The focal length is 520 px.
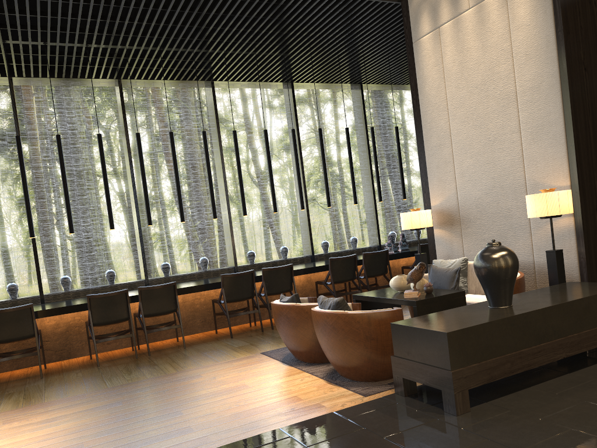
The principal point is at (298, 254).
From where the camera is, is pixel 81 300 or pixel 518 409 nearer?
pixel 518 409

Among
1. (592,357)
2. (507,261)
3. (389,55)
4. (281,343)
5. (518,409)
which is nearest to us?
(518,409)

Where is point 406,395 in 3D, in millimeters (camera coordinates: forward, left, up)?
(3610, -752, -983)

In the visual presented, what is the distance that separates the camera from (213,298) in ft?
23.1

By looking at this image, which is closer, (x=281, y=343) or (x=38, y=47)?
(x=281, y=343)

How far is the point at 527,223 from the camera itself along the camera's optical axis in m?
5.22

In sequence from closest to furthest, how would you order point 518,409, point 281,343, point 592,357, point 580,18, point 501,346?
point 518,409, point 501,346, point 592,357, point 580,18, point 281,343

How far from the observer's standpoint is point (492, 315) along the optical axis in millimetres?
3475

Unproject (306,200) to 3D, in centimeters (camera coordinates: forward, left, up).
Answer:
(943, -15, 98)

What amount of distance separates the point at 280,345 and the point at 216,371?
102cm

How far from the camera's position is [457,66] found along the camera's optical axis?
5787mm

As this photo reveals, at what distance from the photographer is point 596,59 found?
4.80m

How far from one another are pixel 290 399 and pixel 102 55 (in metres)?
5.75

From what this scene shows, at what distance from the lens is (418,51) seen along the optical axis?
6316 mm

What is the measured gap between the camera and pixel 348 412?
136 inches

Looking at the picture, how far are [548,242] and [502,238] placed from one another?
1.82 feet

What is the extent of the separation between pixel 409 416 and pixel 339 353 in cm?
92

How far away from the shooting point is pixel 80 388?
16.4 ft

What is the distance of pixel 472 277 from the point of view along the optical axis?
558 cm

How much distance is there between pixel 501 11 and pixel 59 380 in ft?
19.4

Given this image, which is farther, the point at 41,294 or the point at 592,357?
the point at 41,294

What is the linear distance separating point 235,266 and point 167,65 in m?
3.34

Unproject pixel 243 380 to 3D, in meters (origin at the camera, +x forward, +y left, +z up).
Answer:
(4.56, 0.48, -1.11)
